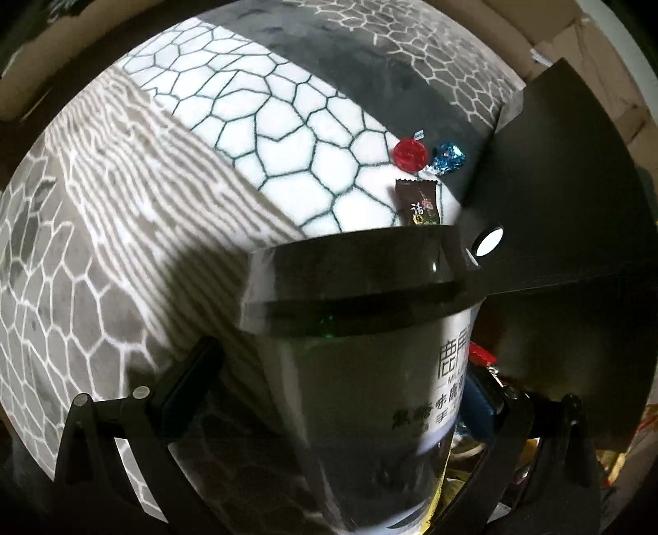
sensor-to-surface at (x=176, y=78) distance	12.2 centimetres
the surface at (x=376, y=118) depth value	15.1 centimetres
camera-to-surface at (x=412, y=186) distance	13.4 centimetres
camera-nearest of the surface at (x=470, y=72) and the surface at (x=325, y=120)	the surface at (x=325, y=120)
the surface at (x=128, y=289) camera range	10.0 centimetres
